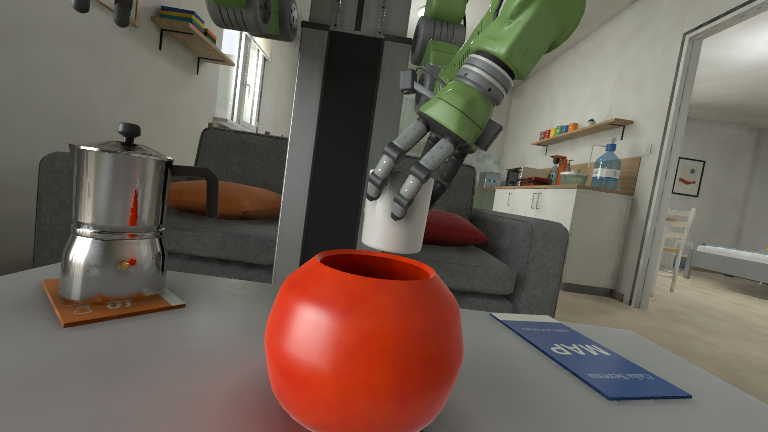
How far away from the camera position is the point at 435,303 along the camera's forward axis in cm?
20.7

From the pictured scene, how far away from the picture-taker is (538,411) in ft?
0.93

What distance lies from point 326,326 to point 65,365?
0.23 meters

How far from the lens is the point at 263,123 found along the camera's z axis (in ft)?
12.71

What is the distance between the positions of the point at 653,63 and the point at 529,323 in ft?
10.79

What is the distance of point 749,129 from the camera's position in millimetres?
5785

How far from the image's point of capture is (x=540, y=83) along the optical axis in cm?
465.2

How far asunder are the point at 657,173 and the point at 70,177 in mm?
3451

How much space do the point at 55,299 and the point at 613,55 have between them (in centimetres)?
418.2

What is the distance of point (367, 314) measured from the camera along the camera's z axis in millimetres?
185

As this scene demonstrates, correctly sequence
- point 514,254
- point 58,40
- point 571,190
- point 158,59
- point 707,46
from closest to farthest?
point 514,254, point 58,40, point 158,59, point 571,190, point 707,46

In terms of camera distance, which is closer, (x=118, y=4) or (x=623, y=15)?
(x=118, y=4)

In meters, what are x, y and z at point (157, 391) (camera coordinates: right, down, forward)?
(-0.166, 0.129, 0.241)

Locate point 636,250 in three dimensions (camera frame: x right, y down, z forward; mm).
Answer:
(2000, 273, 2604)

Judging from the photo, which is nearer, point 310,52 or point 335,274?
point 335,274

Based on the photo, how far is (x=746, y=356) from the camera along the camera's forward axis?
1820mm

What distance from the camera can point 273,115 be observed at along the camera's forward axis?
13.730 feet

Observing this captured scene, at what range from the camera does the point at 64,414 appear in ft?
0.69

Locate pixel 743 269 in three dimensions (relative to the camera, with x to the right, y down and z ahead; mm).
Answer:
(4375, 651, 4001)

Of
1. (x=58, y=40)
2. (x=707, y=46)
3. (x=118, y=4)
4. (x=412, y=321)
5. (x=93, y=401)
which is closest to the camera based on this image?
(x=412, y=321)

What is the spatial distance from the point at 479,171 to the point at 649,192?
321.1 centimetres

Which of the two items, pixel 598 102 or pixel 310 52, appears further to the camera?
pixel 598 102

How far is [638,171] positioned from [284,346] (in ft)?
10.89
